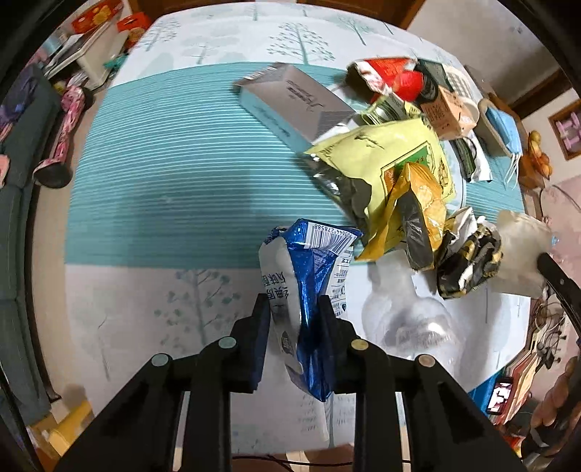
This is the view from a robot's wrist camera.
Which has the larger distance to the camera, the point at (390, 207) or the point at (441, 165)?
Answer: the point at (441, 165)
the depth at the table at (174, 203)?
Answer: approximately 6.1 inches
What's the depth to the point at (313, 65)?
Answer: approximately 7.4 inches
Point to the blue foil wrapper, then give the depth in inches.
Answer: (312, 291), 4.0 inches
